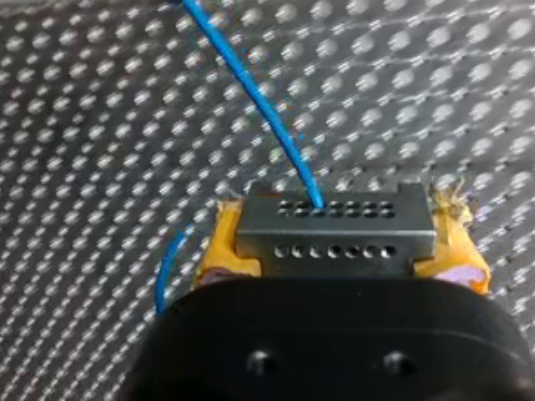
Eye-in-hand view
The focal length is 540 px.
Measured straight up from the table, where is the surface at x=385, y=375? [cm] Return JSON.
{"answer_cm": 23.7}
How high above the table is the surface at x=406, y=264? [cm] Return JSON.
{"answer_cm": 18.9}
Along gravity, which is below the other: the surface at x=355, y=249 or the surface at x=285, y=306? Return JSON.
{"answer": "surface at x=355, y=249"}
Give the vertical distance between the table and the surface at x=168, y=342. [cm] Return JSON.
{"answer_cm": 23.8}
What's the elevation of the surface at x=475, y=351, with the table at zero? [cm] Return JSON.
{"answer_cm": 23.1}
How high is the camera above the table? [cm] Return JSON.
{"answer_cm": 29.4}
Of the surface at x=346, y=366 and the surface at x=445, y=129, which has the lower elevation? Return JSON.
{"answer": "surface at x=445, y=129"}
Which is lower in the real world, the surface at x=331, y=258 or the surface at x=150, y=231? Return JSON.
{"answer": "surface at x=150, y=231"}
